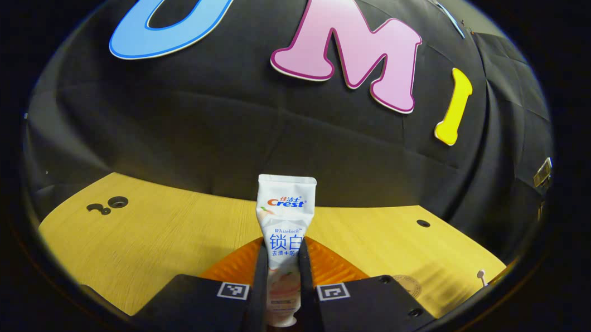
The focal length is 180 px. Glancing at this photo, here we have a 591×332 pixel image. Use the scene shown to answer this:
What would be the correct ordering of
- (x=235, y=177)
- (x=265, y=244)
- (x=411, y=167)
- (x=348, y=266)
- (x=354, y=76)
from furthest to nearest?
(x=411, y=167)
(x=235, y=177)
(x=354, y=76)
(x=265, y=244)
(x=348, y=266)

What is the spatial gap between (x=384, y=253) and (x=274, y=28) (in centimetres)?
54.0

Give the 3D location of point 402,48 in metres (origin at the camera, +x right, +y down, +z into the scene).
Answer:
(0.252, -0.300, 0.267)

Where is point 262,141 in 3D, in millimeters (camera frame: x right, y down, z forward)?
(-62, -52, 333)

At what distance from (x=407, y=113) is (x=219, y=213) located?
0.51 metres

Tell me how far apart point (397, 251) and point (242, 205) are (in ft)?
1.25

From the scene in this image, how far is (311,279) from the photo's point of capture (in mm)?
79

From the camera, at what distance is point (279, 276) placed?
10.5 centimetres

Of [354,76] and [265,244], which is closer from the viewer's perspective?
[265,244]

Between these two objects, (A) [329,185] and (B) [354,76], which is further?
(A) [329,185]

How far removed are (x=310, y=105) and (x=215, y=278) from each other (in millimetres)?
316

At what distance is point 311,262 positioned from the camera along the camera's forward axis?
0.329 feet

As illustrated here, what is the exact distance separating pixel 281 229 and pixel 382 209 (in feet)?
1.66

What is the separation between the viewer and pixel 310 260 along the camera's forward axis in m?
0.10

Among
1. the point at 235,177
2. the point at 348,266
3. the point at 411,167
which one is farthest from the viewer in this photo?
the point at 411,167

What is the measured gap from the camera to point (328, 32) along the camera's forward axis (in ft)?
0.78

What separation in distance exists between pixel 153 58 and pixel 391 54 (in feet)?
1.58

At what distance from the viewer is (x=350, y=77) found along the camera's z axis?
0.948 feet

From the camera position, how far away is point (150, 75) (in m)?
0.21

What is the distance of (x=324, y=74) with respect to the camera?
28.0 cm

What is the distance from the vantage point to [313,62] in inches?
10.44

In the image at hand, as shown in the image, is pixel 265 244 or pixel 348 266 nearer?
pixel 348 266

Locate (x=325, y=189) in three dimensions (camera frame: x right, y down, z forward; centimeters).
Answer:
(7.3, 6.4, 42.9)
